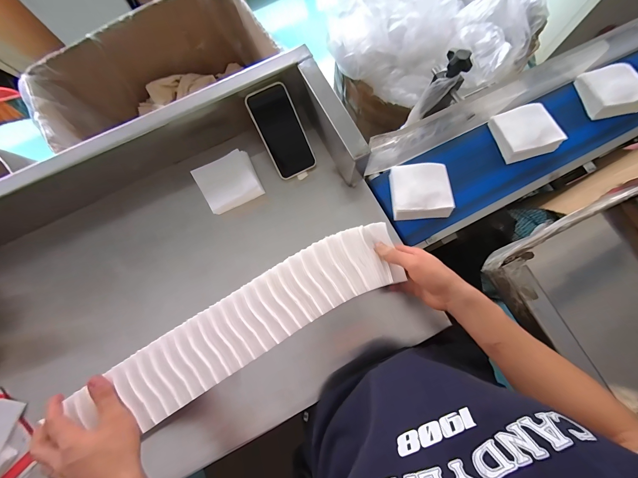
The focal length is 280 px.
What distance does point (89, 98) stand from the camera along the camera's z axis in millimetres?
791

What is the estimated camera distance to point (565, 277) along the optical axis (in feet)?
2.037

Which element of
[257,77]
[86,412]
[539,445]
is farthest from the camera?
[257,77]

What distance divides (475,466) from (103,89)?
1126mm

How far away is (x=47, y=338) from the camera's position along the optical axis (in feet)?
1.574

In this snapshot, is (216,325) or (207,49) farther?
(207,49)

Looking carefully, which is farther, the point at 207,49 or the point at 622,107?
the point at 207,49

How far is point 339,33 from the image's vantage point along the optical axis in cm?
72.9

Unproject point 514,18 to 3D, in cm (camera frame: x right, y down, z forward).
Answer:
(55.4, -62.3, 78.6)

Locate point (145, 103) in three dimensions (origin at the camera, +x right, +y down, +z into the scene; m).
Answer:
(-0.549, -0.429, 0.879)

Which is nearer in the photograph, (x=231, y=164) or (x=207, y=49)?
(x=231, y=164)

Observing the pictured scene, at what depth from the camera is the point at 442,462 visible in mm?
215

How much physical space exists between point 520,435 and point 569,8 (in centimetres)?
197.0

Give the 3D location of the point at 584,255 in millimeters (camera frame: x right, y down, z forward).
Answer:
(555, 35, 581)

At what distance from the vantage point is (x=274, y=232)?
1.782 feet

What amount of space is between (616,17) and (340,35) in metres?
1.344

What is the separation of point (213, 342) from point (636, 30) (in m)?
0.999

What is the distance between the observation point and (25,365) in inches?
18.62

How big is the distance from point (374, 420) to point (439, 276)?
0.635 ft

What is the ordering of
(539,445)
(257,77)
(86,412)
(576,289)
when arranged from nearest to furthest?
(539,445), (86,412), (257,77), (576,289)

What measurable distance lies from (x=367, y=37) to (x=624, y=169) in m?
0.641

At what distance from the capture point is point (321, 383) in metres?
0.467

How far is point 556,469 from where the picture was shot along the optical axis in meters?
0.187
